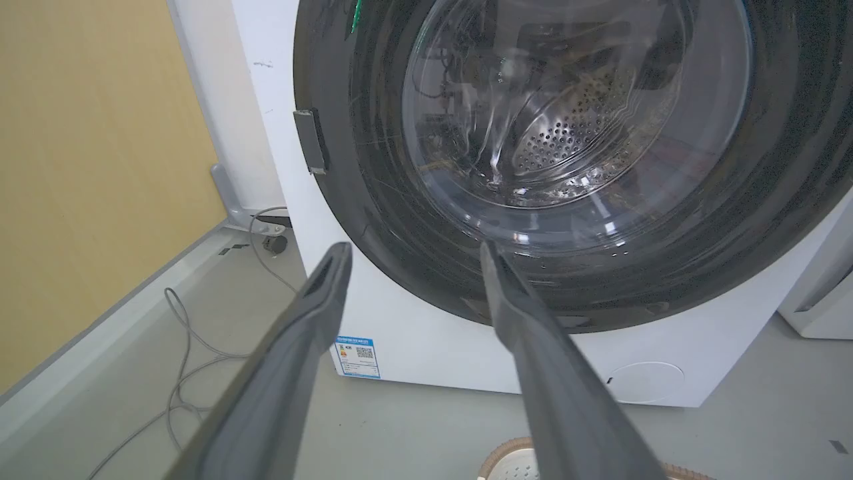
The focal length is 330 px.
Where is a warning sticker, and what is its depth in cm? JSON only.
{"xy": [356, 352], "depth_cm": 53.5}
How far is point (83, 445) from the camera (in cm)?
52.5
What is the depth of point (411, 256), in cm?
37.4
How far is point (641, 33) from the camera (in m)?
0.283
